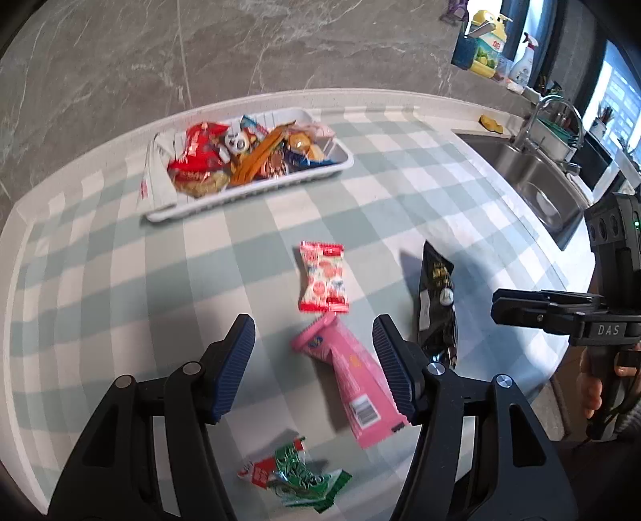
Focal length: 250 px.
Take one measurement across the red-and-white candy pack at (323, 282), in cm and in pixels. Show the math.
True size ≈ 7.3 cm
Endpoints: (323, 313), (325, 243)
Apparent size = √((325 - 323)² + (313 - 243)²) = 70 px
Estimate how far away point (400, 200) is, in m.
0.333
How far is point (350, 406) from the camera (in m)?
0.158
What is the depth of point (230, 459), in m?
0.147
